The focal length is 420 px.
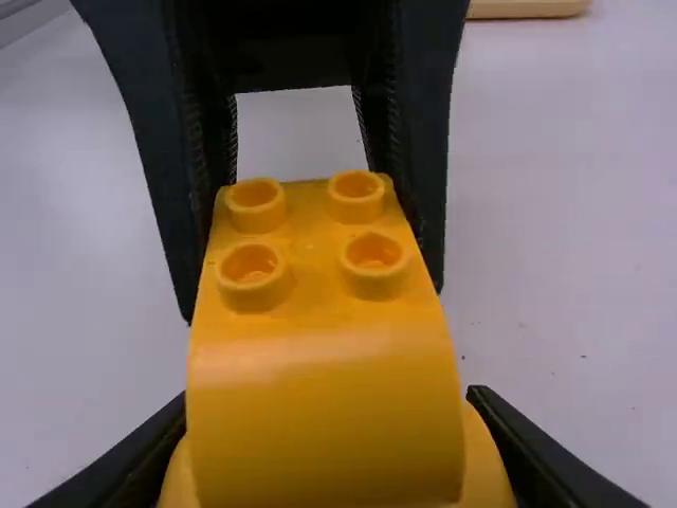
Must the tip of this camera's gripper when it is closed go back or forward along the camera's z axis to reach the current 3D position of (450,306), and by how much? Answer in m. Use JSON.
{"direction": "forward", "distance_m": 0.036}

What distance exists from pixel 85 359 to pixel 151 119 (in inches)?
3.52

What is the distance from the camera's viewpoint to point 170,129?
0.063 m

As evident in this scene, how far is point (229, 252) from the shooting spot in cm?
6.1

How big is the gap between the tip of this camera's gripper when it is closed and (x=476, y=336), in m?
0.050

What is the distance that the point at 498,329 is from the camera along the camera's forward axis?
12.4 centimetres

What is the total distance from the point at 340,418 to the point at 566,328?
9.9cm

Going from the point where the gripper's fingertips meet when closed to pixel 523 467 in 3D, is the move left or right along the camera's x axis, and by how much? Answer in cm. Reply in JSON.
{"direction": "right", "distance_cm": 2.9}

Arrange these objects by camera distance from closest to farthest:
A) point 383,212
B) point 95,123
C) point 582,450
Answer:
point 383,212, point 582,450, point 95,123

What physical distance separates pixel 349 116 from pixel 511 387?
0.167m

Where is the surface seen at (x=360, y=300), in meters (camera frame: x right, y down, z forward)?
(0.003, 0.006, 0.058)

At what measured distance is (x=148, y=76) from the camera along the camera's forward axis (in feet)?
0.204

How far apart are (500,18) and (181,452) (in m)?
0.401

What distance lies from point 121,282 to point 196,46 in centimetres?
9.3

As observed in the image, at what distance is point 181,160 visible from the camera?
6.4 centimetres

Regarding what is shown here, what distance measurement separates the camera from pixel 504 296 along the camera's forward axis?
13.3 cm

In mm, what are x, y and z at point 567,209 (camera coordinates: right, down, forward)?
(91, -20, 164)

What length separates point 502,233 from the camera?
154 mm

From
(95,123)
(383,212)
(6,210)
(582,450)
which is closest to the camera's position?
(383,212)

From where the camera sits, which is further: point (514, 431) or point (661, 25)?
point (661, 25)

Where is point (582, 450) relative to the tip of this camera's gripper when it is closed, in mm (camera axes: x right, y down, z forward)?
(57, 11, 3)

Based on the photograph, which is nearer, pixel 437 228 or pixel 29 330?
pixel 437 228

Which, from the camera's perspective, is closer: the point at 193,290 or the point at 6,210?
the point at 193,290

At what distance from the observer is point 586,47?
29.7 cm

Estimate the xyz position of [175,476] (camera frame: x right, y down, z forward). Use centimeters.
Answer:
(-2.7, 3.6, 6.7)

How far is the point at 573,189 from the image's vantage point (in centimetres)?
17.3
